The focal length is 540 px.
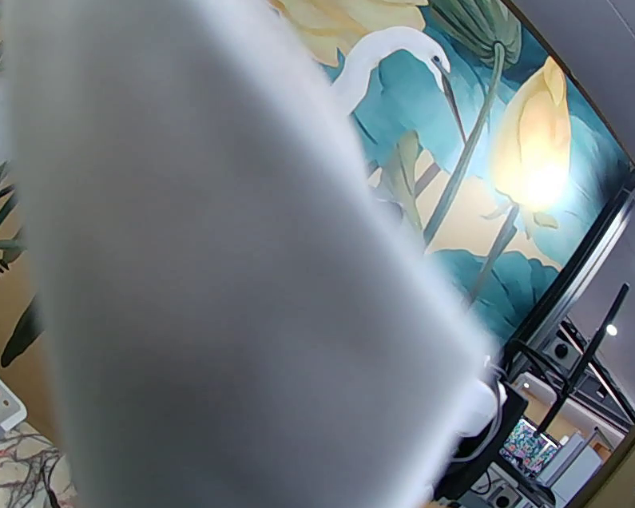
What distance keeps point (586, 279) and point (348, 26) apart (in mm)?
546

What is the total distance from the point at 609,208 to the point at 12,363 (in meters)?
0.980

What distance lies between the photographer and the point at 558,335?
31.89 inches

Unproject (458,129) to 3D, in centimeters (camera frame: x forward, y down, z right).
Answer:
(75.4, -18.1, 20.9)

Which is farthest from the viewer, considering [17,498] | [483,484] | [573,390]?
[483,484]

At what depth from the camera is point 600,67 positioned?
215.5 cm

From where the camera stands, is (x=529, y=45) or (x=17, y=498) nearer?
(x=17, y=498)

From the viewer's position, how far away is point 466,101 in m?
0.751

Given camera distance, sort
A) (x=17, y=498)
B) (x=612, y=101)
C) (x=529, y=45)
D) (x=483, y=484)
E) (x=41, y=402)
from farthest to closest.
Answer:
(x=612, y=101) → (x=483, y=484) → (x=529, y=45) → (x=41, y=402) → (x=17, y=498)

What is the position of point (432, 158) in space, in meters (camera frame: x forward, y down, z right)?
(0.750, -0.136, 0.167)

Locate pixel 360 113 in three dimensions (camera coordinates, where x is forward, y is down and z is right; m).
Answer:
(0.720, -0.192, 0.061)

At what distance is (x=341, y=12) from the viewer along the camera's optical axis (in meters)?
0.696

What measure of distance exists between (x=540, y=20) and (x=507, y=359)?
6.867ft

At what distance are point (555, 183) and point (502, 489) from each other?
0.530m

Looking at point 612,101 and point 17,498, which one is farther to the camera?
point 612,101

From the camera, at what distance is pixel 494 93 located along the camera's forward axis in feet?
2.493

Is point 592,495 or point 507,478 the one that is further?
point 592,495

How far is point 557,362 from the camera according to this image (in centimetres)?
76.6

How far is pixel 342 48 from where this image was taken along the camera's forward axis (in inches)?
27.69

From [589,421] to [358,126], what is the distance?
4.474 meters

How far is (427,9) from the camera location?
72.2 centimetres

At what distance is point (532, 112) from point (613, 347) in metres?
4.075

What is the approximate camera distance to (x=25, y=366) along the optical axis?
2.180ft
